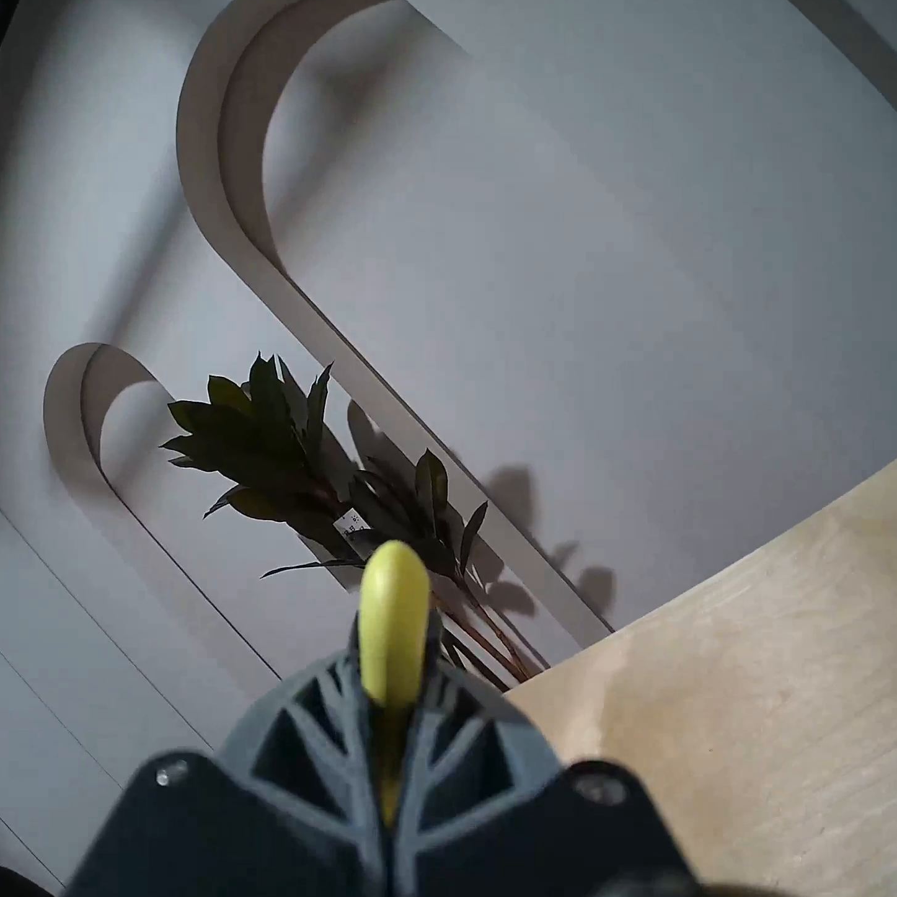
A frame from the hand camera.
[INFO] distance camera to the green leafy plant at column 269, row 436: 1509 mm
